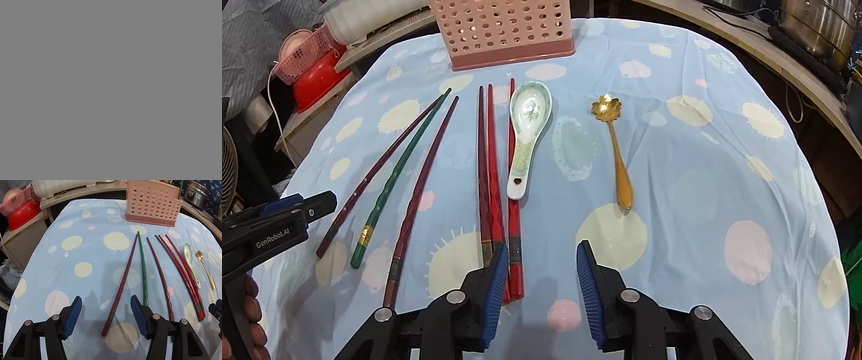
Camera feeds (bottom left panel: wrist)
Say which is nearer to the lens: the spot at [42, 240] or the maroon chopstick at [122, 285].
The maroon chopstick at [122, 285].
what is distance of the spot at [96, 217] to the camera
Approx. 30 centimetres.
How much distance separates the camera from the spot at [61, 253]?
Approx. 21 centimetres.
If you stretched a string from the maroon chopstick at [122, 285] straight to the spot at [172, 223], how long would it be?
Approx. 30 centimetres.
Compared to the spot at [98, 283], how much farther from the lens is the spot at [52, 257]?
Approx. 3 centimetres.
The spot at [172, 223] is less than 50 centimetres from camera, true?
Yes.
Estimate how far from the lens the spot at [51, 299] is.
Approx. 15 centimetres.
